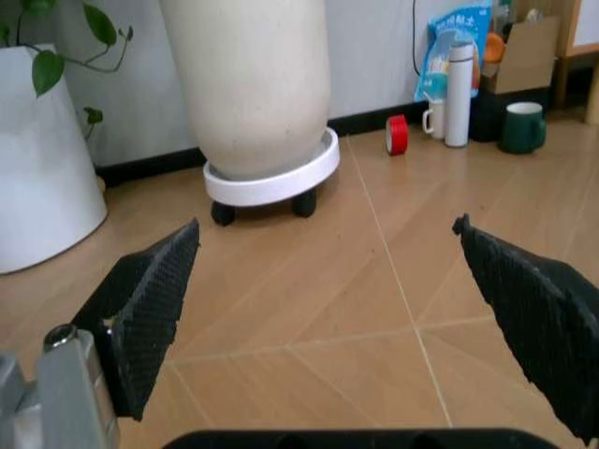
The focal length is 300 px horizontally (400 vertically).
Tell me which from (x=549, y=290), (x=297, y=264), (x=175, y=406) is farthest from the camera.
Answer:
(x=297, y=264)

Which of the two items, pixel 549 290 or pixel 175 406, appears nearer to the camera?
pixel 549 290

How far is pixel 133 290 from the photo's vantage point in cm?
8.0

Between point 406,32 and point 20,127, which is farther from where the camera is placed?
point 406,32

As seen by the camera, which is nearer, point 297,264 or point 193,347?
point 193,347

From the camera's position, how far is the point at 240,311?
0.579 m

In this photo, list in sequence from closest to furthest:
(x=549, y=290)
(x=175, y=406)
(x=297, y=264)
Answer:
(x=549, y=290), (x=175, y=406), (x=297, y=264)

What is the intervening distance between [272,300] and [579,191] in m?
0.715

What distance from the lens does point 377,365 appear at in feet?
1.465

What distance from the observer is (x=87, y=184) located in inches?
37.73

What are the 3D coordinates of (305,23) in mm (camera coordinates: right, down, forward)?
(17, -331, 655)

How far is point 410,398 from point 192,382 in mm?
329

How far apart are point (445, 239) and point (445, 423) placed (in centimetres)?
33.2

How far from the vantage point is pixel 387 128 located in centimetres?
100.4

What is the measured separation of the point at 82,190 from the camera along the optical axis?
93.8 cm

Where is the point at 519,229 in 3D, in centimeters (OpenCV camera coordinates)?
(45.8, 0.5, 61.6)

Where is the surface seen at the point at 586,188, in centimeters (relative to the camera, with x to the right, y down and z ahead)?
(66.0, -6.5, 68.3)

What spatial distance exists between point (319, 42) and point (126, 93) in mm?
896

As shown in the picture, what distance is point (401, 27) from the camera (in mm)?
1101

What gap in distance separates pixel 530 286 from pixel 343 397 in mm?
370

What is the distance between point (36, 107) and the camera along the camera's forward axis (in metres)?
0.806

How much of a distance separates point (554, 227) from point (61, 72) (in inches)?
44.22

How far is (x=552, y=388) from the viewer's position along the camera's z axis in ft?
0.277
